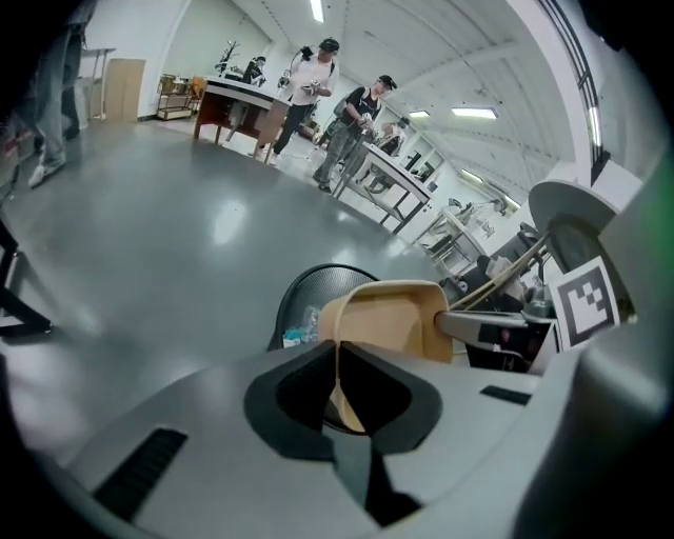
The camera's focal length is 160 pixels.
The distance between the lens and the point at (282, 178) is 94.8 cm.
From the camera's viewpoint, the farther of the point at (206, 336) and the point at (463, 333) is the point at (206, 336).
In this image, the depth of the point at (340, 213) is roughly 105.3 cm.
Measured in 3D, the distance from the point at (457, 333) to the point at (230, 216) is 73.4 cm.
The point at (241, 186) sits 67.9 cm from the camera.
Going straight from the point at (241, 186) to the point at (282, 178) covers 35.0 cm.
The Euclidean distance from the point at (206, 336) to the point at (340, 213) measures 98.8 cm.
